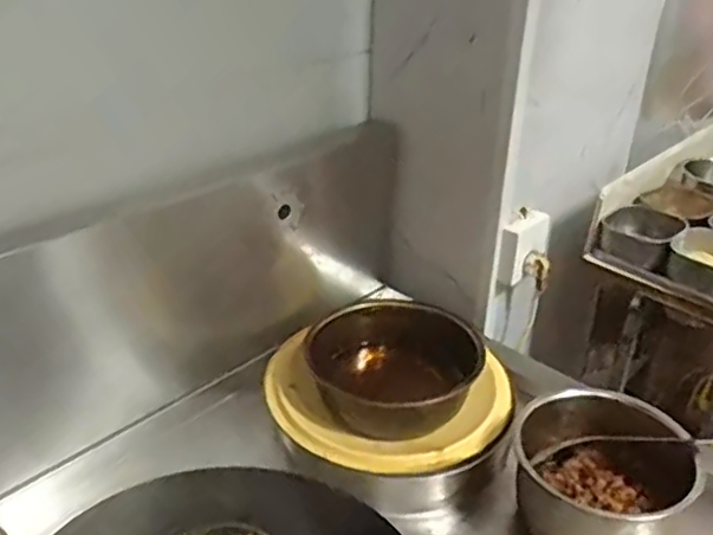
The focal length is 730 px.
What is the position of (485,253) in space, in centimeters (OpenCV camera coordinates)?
(19.2, -2.0, 109.2)

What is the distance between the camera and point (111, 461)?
35.08 inches

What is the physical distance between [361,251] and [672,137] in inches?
27.72

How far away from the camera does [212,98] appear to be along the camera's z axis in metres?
1.106

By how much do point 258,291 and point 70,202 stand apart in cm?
31.4

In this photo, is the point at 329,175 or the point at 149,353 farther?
the point at 329,175

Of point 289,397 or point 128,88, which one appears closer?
point 289,397

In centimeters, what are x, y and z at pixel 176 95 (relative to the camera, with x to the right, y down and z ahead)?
(-26.8, -25.7, 109.2)

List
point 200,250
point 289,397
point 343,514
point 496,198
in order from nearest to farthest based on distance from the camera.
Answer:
point 343,514 → point 289,397 → point 496,198 → point 200,250

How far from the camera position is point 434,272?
45.72 inches

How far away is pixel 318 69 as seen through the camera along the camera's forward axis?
1.085 m

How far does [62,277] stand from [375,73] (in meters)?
0.550

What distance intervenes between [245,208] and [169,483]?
0.543 meters

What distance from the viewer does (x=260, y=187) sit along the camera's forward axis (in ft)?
3.845

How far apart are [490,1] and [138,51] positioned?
1.646 feet

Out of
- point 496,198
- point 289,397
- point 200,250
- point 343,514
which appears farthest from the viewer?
point 200,250

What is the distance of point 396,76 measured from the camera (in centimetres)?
105.1

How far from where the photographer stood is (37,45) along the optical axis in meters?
1.031

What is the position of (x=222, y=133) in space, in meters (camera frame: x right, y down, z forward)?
(-0.206, -0.207, 1.129)

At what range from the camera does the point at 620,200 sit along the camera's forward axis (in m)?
1.066

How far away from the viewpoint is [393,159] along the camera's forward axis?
112.5cm

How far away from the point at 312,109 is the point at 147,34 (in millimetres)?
260

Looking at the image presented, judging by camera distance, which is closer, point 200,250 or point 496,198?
point 496,198
